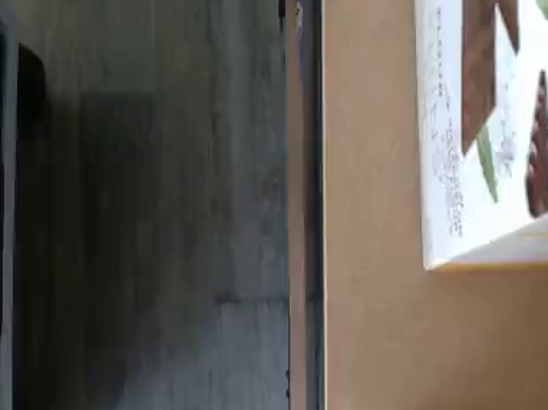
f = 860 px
Prompt: Guess how far the point at (22, 15) is from the lens.
Response: About 102.9 cm.

Prompt: How far off is the point at (241, 331) from whoever took this picture?
Response: About 96.9 cm.

Prompt: Camera-wise, the point at (458, 344) or the point at (476, 88), which is closer?
Response: The point at (476, 88).

Prompt: Let me know the depth of the point at (432, 301).
Response: About 25.4 cm.

Prompt: distance from camera to the point at (406, 154)?
Response: About 26.1 cm.

Prompt: Report the depth value at the point at (217, 112).
Response: About 101.1 cm.

